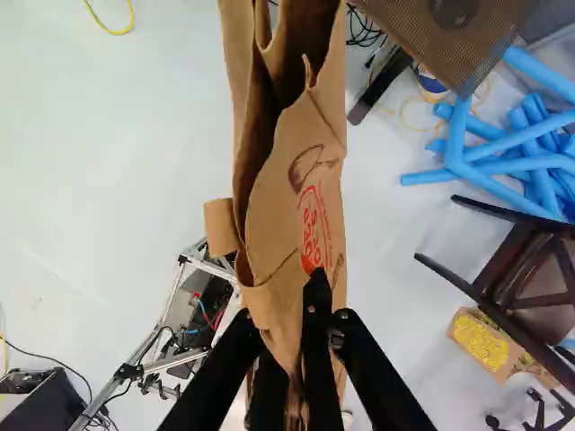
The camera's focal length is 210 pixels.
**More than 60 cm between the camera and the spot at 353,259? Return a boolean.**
True

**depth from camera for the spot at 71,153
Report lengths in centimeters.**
The spot at 71,153 sits about 105.5 cm away.

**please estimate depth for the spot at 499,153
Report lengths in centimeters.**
95.4 cm from the camera.

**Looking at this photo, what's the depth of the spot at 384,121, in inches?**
The spot at 384,121 sits about 39.5 in away.

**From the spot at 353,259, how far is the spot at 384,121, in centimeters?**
They're about 71.0 cm apart.

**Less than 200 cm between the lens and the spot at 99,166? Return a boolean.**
True

